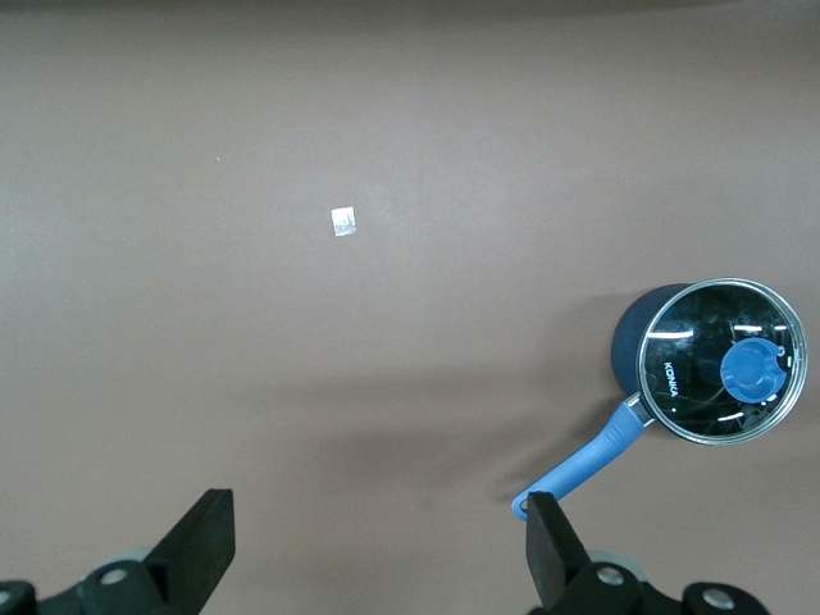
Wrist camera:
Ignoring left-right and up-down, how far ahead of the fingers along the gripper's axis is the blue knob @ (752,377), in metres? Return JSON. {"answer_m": 0.293}
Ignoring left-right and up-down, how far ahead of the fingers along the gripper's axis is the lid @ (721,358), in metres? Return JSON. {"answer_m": 0.314}
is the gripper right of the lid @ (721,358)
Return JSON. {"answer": false}
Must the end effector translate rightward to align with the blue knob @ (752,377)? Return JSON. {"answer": true}
